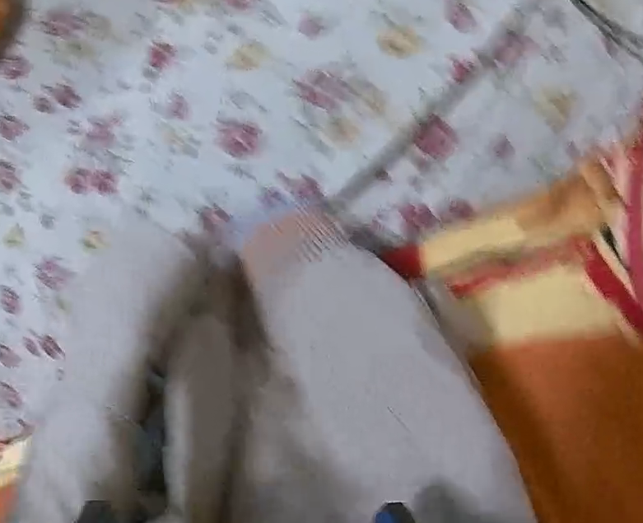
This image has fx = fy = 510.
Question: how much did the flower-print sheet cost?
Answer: can't tell from the photo

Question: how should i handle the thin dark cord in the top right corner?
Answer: lift it gently and don't yank it, in case it's attached to something.

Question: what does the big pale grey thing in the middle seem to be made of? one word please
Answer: fabric

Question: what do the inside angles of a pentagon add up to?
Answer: they add up to 540 degrees.

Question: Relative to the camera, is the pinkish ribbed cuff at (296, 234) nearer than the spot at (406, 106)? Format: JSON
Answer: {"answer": true}

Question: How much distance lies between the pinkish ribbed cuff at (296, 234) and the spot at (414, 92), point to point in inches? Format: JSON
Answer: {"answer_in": 5.0}

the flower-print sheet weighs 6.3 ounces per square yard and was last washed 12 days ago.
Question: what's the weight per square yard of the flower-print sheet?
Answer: it's 6.3 ounces per square yard.

